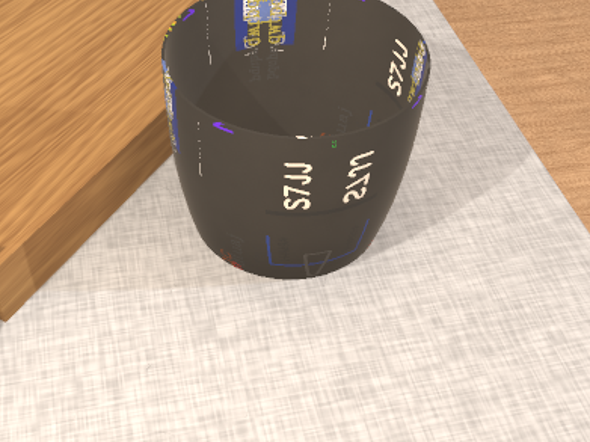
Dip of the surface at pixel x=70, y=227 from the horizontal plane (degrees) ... 90
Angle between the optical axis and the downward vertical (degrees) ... 43
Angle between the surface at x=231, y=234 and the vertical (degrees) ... 9
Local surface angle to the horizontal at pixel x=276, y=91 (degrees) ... 82
